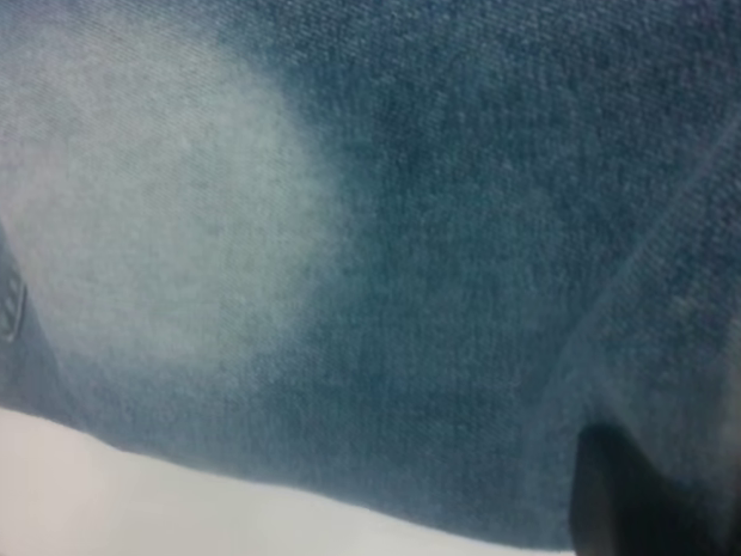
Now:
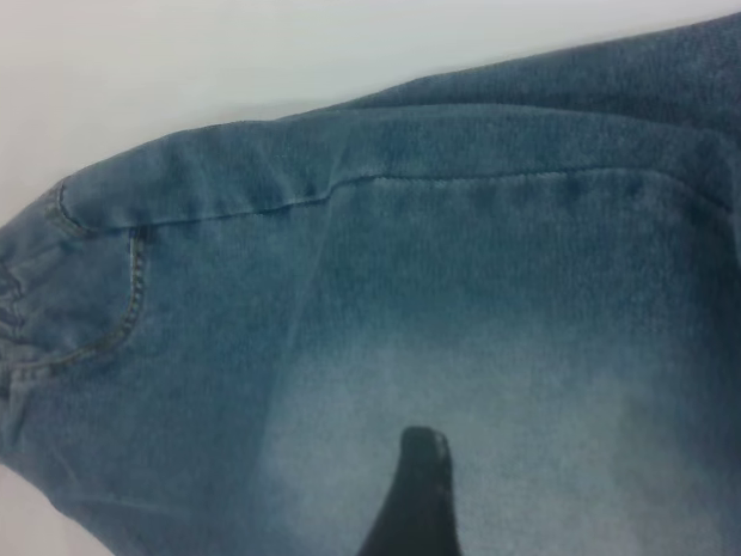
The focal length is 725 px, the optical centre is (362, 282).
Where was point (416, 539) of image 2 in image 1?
on the gripper
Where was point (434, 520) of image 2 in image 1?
on the gripper
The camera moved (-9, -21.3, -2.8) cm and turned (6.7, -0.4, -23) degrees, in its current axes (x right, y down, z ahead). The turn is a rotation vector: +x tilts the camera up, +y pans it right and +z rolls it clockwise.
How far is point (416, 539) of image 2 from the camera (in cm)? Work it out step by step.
Same point in image 1: it moves with the camera, so can't triangulate
Depth ≈ 9.0 cm
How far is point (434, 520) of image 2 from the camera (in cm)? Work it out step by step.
Same point in image 1: it moves with the camera, so can't triangulate
Depth ≈ 9.5 cm
